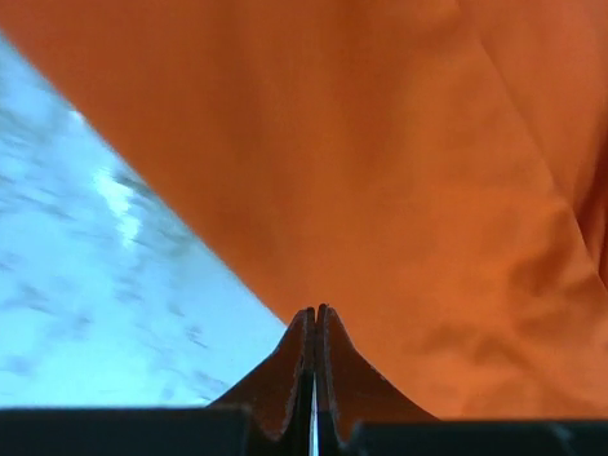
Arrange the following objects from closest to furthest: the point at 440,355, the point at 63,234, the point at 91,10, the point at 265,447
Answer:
the point at 265,447 → the point at 91,10 → the point at 63,234 → the point at 440,355

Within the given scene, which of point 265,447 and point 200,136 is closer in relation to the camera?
point 265,447

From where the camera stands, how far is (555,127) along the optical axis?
0.191 meters

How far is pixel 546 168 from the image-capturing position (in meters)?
0.195

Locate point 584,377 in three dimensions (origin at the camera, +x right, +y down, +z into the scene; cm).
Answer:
(13.9, 7.4, 24.1)

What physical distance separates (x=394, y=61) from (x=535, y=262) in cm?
10.5

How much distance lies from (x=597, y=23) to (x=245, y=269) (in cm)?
15.5

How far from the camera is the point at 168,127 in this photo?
163 mm

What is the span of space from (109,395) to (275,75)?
0.136 meters

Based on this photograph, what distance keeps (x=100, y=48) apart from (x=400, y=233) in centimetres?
11.8

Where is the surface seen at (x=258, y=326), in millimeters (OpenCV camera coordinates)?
(-18, 39, 199)

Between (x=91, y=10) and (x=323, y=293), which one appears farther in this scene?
(x=323, y=293)

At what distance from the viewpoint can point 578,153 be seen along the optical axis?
19.7 cm

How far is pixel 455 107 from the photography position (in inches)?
7.06

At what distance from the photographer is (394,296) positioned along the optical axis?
0.202m

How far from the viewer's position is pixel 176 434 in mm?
32

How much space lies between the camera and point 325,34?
0.161m

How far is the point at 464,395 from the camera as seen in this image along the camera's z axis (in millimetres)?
231

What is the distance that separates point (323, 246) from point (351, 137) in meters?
0.041

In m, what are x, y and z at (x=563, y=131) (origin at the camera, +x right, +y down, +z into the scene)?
(0.099, -0.037, 0.192)

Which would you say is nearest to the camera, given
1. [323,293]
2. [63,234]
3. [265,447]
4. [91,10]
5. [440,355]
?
[265,447]

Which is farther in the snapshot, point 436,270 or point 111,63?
point 436,270
